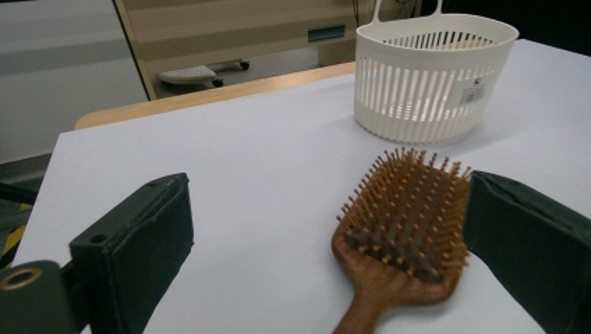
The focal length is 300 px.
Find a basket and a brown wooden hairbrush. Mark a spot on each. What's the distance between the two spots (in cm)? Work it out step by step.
Basket: pixel (430, 59), depth ≈ 26.0 cm
Brown wooden hairbrush: pixel (399, 247), depth ≈ 18.9 cm
Offset across the image ≈ 15.2 cm
Depth offset = 26.0 - 18.9 = 7.1 cm
Total distance = √(offset across the image² + depth offset²) = √(15.2² + 7.1²) = 16.8 cm
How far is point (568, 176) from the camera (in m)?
0.274
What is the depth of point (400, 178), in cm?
23.0
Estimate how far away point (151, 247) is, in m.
0.070
